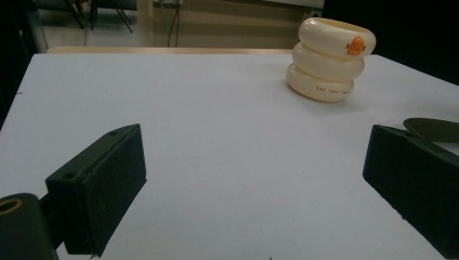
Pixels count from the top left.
How wide is the cream ribbed holder where the fingers would close on it, in centimetres? Roughly is fine.
=> Somewhere near 10 centimetres.
